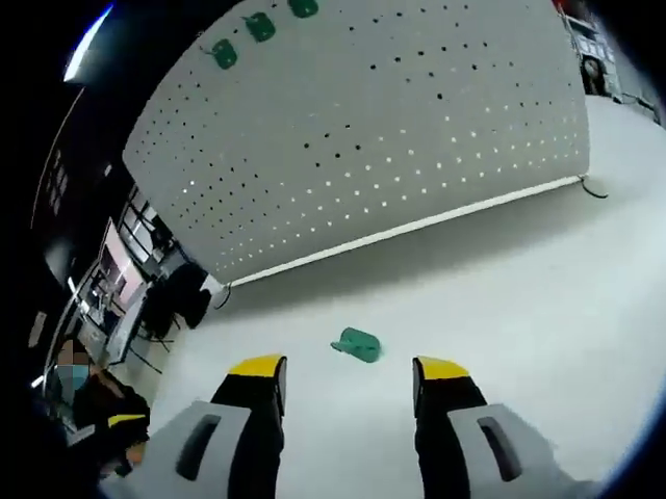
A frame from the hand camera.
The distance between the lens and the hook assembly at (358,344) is 18 cm.
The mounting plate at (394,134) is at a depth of 20 cm.
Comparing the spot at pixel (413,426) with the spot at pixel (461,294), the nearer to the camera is the spot at pixel (413,426).
